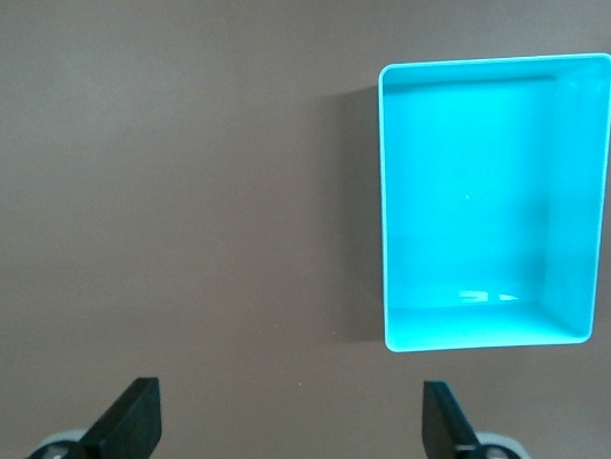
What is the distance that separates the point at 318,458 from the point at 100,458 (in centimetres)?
63.0

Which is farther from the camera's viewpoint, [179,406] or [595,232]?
[179,406]

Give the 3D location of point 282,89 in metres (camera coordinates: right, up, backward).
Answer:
(-0.029, 0.175, -0.563)

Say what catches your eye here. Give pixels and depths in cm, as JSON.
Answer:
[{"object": "bin", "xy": [492, 330], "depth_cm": 54.3}]

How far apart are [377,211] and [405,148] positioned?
0.088 metres

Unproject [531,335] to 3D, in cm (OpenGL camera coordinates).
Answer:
(27.0, -12.7, -52.3)

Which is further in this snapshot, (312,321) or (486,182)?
(312,321)

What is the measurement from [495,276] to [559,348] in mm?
145

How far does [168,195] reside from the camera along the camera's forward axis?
0.599 m

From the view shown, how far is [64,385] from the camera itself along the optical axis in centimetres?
66.7

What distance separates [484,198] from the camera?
57.8 centimetres

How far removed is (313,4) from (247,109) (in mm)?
150

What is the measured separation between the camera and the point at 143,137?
1.918ft

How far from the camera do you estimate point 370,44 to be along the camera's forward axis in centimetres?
54.5

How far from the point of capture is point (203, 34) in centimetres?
55.4

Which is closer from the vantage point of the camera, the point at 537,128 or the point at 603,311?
the point at 537,128

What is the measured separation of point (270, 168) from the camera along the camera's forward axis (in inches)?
23.02

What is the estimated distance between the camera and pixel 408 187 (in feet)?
1.907
